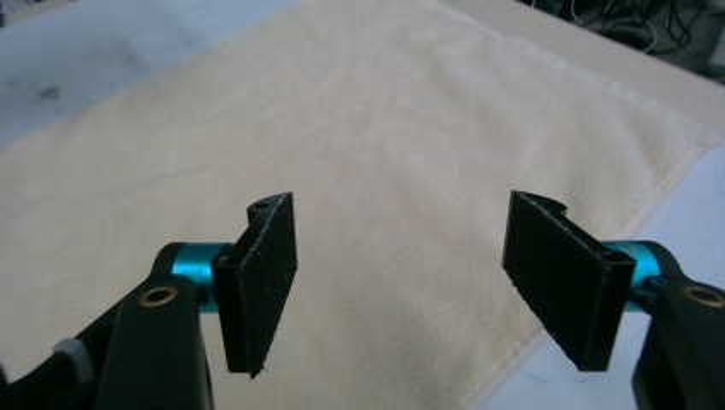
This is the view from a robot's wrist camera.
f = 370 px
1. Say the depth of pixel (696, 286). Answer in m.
Pixel (696, 286) sits about 0.066 m away.
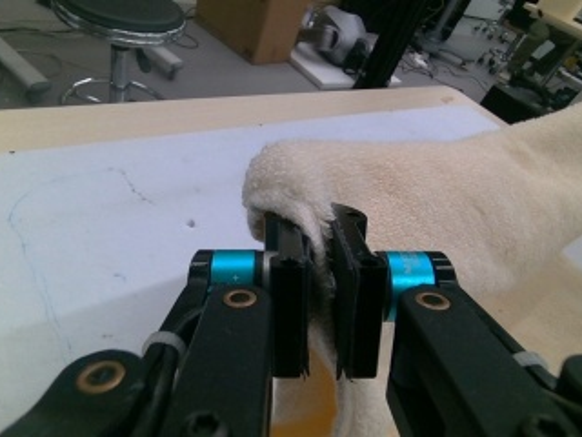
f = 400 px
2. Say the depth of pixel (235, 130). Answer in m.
Pixel (235, 130) sits about 0.348 m away.
